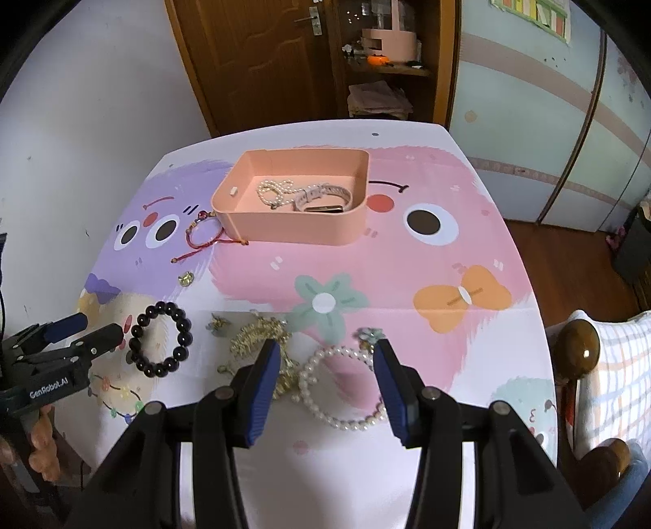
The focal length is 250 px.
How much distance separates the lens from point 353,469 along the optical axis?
0.494 ft

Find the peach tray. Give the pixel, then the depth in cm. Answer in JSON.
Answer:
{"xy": [293, 234], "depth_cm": 25.7}

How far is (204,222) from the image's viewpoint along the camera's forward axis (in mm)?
308

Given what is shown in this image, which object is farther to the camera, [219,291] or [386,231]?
[386,231]

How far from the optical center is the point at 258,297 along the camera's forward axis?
23.9cm

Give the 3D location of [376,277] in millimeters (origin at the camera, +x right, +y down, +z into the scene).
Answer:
(49, -2, 239)

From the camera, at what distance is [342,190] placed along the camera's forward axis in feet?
0.973

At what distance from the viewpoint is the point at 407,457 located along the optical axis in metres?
0.151

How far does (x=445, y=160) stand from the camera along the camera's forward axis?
1.115 ft

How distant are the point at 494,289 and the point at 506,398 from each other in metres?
0.112

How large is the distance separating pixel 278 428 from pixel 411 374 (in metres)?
0.139

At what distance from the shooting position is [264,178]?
34.1 cm

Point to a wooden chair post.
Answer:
(577,346)

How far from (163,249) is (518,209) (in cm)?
150.0

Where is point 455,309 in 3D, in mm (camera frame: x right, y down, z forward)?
(122, 28, 211)

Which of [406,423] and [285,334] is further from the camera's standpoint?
[285,334]

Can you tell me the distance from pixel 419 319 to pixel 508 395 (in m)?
0.116

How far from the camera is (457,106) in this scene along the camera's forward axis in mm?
639

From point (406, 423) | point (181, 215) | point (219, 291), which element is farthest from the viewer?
point (181, 215)
